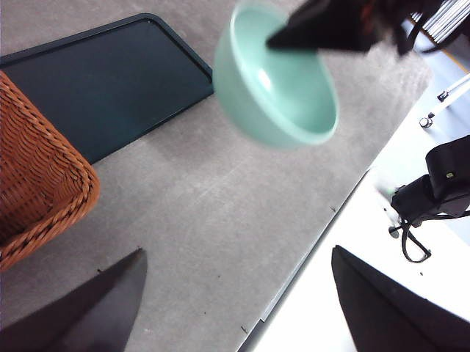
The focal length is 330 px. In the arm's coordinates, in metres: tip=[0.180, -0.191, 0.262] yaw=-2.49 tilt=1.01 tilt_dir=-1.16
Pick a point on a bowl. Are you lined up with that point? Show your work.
Bowl: pixel (276, 93)
Where the gripper would land if lowered straight down: (151, 348)
Offset right in the image ~ 0.083 m
Offset up in the image ~ 0.242 m
Image right, in the arm's axes = (cos(yaw), sin(yaw)) = (cos(-2.49), sin(-2.49)) = (-0.795, -0.606)
Image up, in the arm's axes = (-sin(yaw), cos(yaw)) = (0.606, -0.795)
Move = offset right * image right + offset up * image up = 0.083 * (-0.795, -0.606) + 0.242 * (0.606, -0.795) = (0.081, -0.243) m
Target = tip + move = (0.180, -0.191) + (0.081, -0.243) = (0.261, -0.434) m
Length of the move = sqrt(0.081**2 + (-0.243)**2) = 0.256 m
Lined up (within 0.02 m)? 0.256 >= 0.02, so no
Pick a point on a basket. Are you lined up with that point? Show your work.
Basket: pixel (49, 185)
Where the gripper would land if lowered straight down: (151, 348)
Offset right in the image ~ -0.120 m
Offset up in the image ~ 0.131 m
Image right, in the arm's axes = (cos(yaw), sin(yaw)) = (cos(-2.49), sin(-2.49)) = (-0.795, -0.606)
Image up, in the arm's axes = (-sin(yaw), cos(yaw)) = (0.606, -0.795)
Move = offset right * image right + offset up * image up = -0.120 * (-0.795, -0.606) + 0.131 * (0.606, -0.795) = (0.175, -0.031) m
Target = tip + move = (0.180, -0.191) + (0.175, -0.031) = (0.355, -0.222) m
Length of the move = sqrt(0.175**2 + (-0.031)**2) = 0.178 m
Lined up (within 0.02 m)? 0.178 >= 0.02, so no
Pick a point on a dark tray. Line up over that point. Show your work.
Dark tray: pixel (106, 83)
Where the gripper would land if lowered straight down: (151, 348)
Offset right in the image ~ -0.103 m
Offset up in the image ~ 0.291 m
Image right, in the arm's axes = (cos(yaw), sin(yaw)) = (cos(-2.49), sin(-2.49)) = (-0.795, -0.606)
Image up, in the arm's axes = (-sin(yaw), cos(yaw)) = (0.606, -0.795)
Move = offset right * image right + offset up * image up = -0.103 * (-0.795, -0.606) + 0.291 * (0.606, -0.795) = (0.258, -0.169) m
Target = tip + move = (0.180, -0.191) + (0.258, -0.169) = (0.438, -0.360) m
Length of the move = sqrt(0.258**2 + (-0.169)**2) = 0.308 m
Lined up before the move (within 0.02 m)? 0.308 >= 0.02, so no
